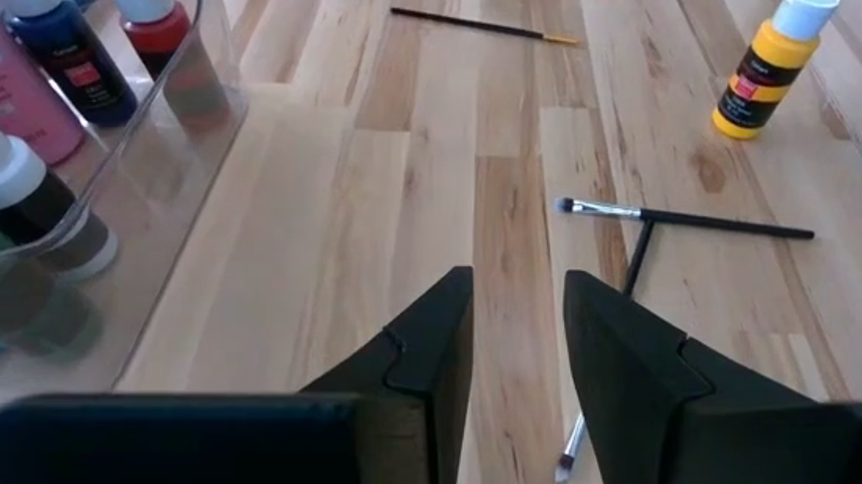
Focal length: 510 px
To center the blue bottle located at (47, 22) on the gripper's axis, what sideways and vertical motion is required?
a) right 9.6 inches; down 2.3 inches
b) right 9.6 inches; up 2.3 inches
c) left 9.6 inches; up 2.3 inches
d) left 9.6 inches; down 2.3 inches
c) left 9.6 inches; up 2.3 inches
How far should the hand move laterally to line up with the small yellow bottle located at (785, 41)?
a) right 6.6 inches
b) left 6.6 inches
a) right 6.6 inches
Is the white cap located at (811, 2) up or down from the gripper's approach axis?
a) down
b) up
b) up
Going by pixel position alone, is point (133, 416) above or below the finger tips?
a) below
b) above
a) below
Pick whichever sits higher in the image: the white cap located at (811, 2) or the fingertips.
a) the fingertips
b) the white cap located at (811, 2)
b) the white cap located at (811, 2)
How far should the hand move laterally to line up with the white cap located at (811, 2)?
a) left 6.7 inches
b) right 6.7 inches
b) right 6.7 inches
